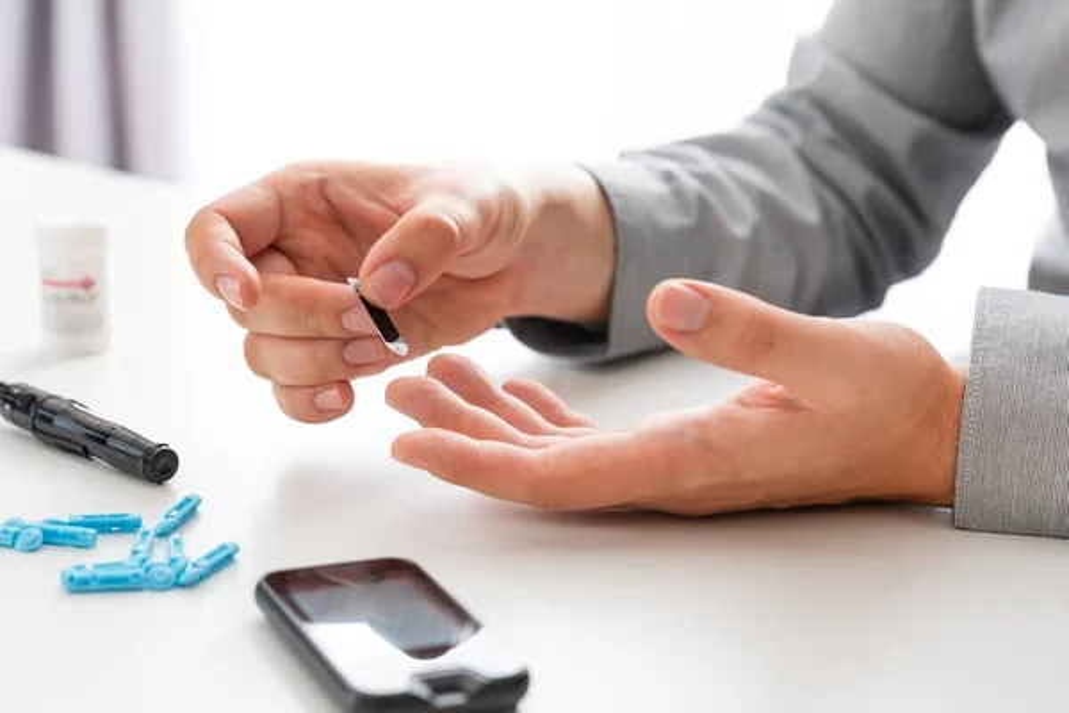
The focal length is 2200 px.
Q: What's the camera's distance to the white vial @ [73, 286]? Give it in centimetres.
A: Approximately 89.2 cm.
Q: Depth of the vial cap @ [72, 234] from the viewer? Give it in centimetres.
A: I'd say 88.5 cm.
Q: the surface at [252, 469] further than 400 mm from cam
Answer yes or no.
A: yes
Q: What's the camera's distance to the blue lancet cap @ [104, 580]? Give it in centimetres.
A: Roughly 66.9 cm.
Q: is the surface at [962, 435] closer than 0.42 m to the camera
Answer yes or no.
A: no
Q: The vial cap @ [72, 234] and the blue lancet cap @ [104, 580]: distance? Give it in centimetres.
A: Looks like 25.2 cm.
